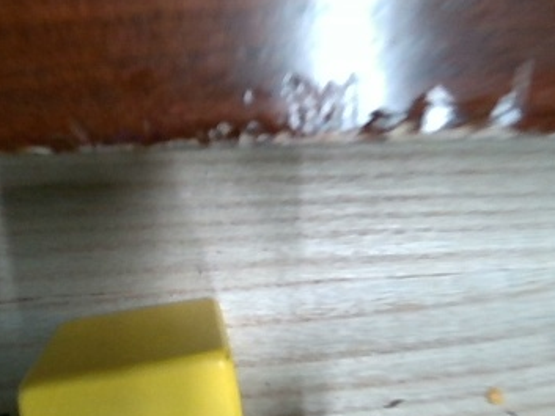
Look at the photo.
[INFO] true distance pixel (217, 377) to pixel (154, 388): 15 mm
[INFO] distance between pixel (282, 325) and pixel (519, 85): 115 mm
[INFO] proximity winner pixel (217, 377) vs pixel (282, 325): pixel (217, 377)
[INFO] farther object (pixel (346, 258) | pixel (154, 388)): pixel (346, 258)
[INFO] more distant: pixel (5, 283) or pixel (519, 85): pixel (5, 283)
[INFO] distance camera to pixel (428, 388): 206 mm
